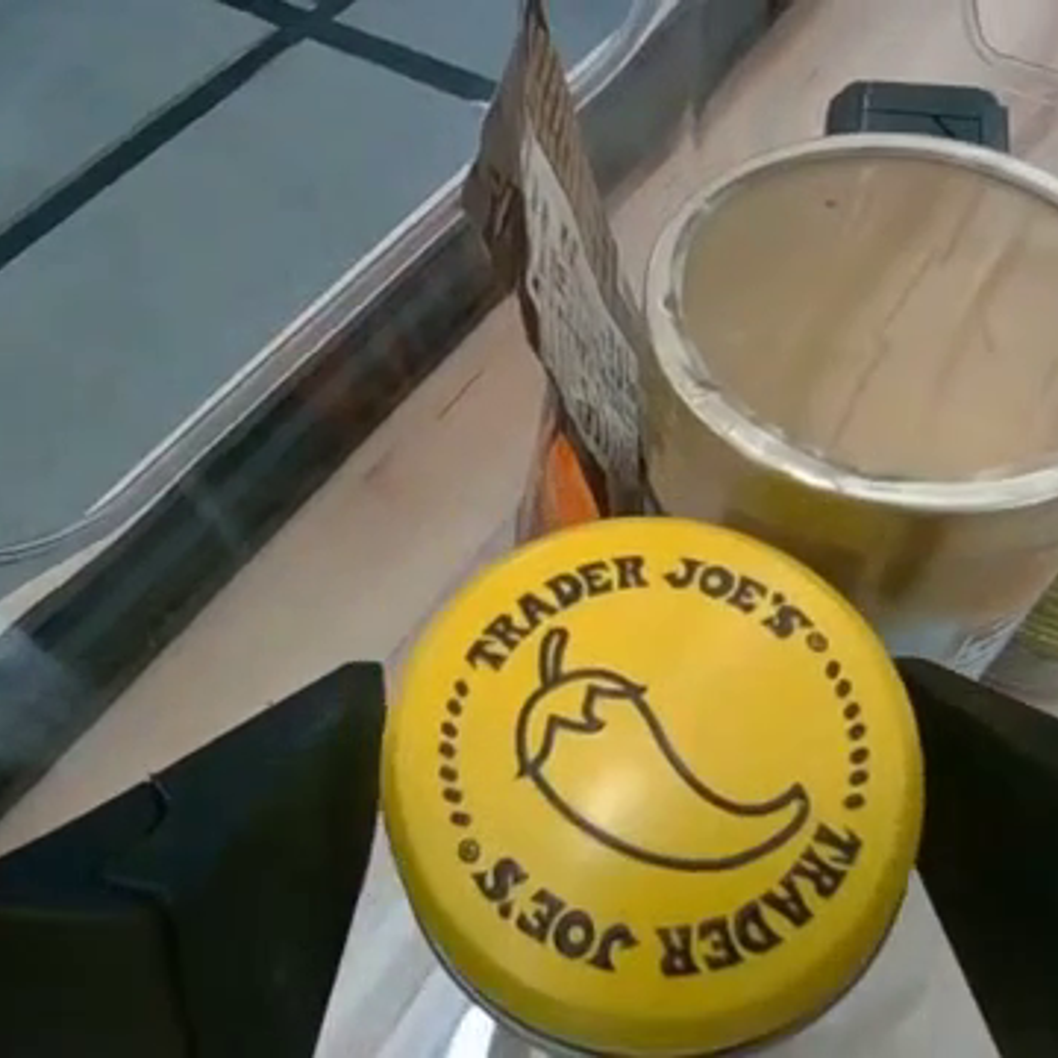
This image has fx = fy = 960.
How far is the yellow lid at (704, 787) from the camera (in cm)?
8.1
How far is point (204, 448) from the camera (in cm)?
22.8
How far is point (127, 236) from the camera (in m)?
1.629
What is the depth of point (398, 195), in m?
1.631
